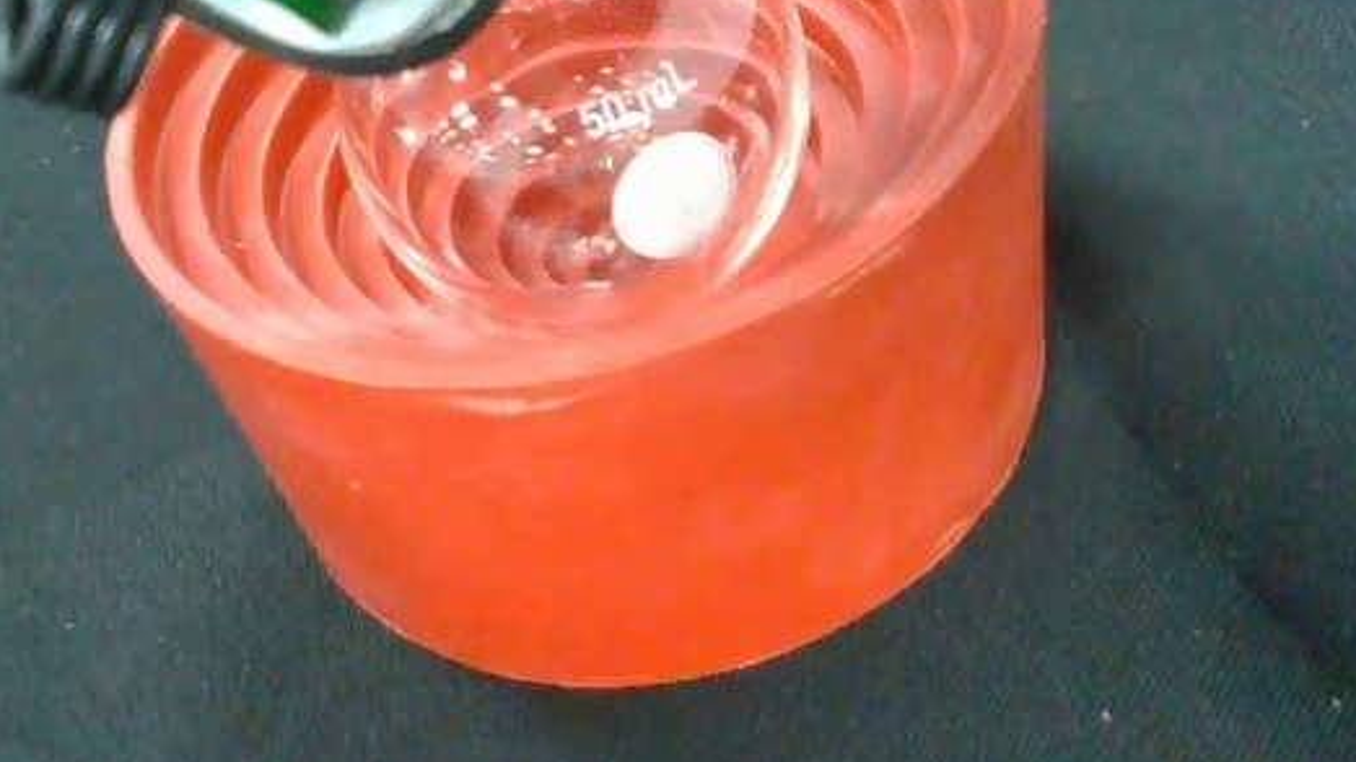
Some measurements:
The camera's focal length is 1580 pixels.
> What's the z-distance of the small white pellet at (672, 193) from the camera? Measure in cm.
Somewhere near 14.7 centimetres.
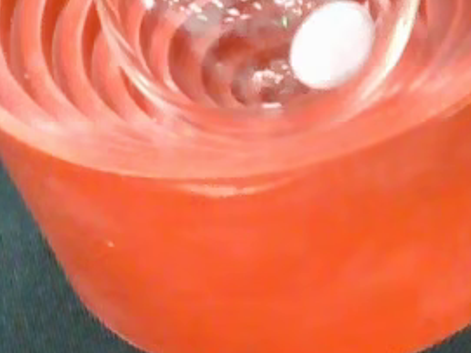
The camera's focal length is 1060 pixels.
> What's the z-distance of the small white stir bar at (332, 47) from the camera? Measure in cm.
Somewhere near 14.2 centimetres.
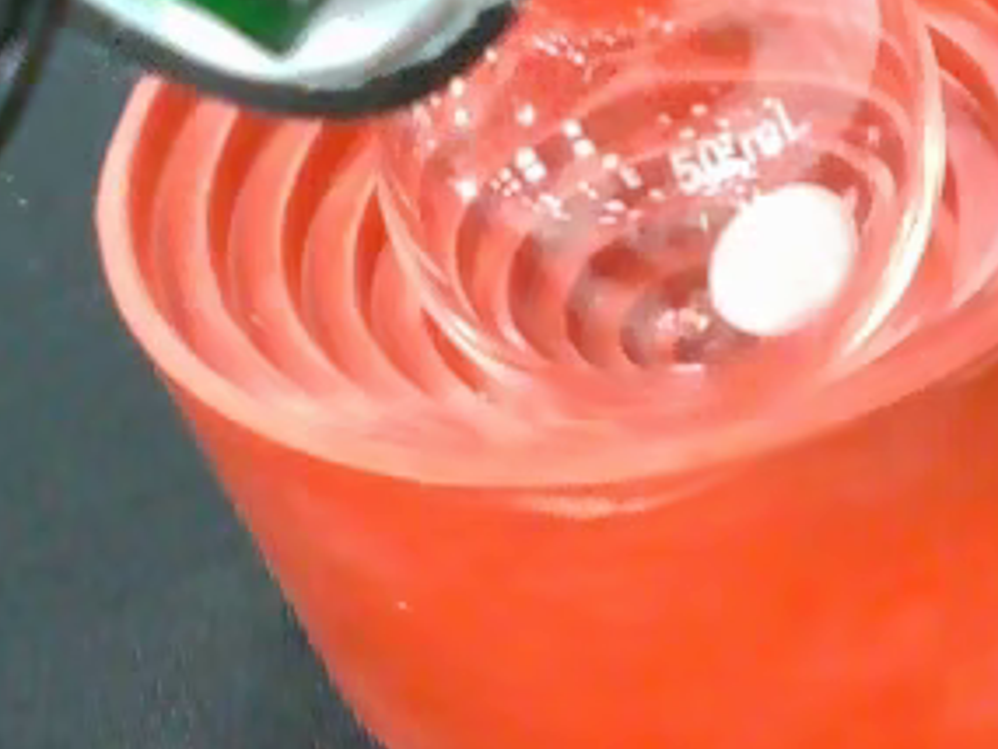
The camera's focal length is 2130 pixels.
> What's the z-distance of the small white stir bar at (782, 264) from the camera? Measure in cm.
Somewhere near 16.6 centimetres.
